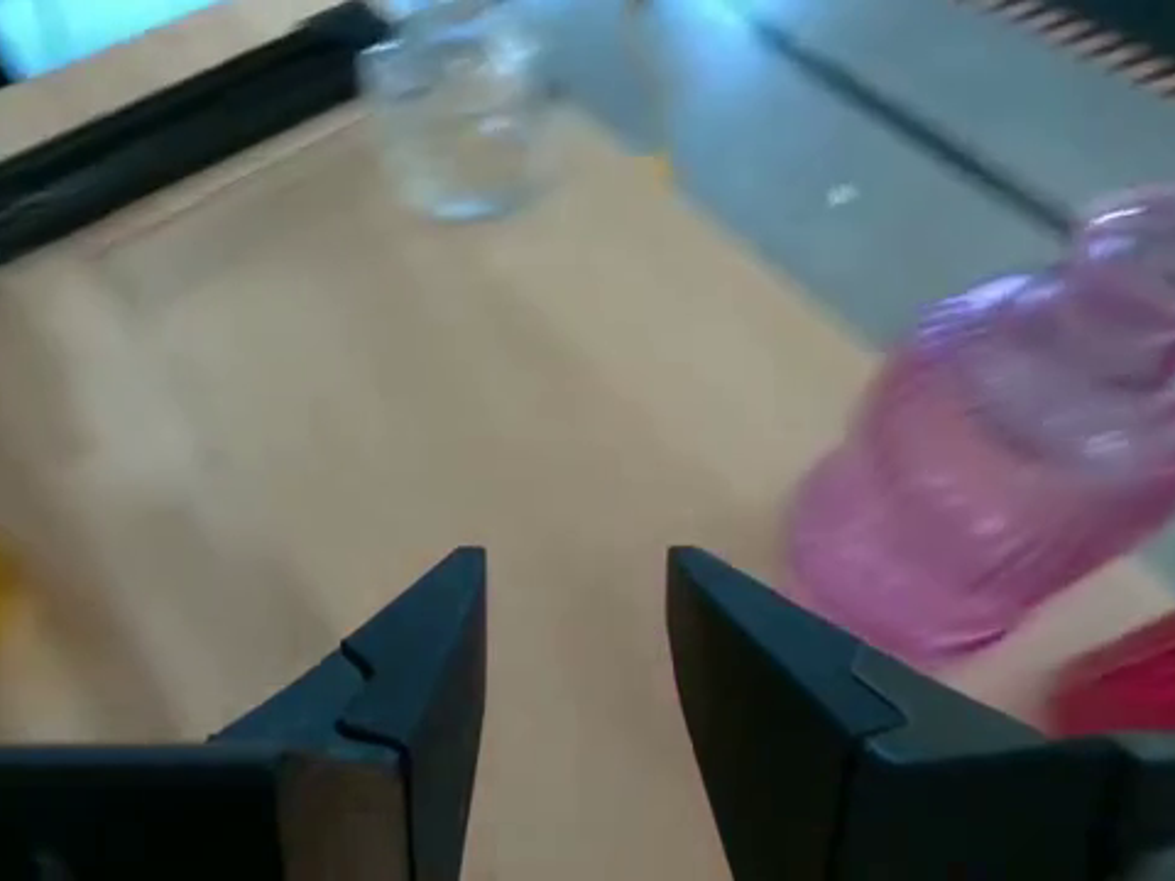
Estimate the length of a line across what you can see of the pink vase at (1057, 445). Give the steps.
True size ≈ 6.0 cm
Endpoints: (957, 296), (1127, 550)
Size in the image = √((1127 − 957)² + (550 − 296)²) = 306 px
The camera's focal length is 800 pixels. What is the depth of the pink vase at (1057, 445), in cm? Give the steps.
Distance = focal length × true size ÷ size in the image = 800 × 6.0 ÷ 306 = 15.7 cm
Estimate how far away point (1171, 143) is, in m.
1.685
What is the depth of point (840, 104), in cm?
181.2
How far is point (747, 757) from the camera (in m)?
0.081
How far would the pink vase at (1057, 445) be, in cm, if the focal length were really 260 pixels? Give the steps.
Distance = focal length × true size ÷ size in the image = 260 × 6.0 ÷ 306 = 5.1 cm
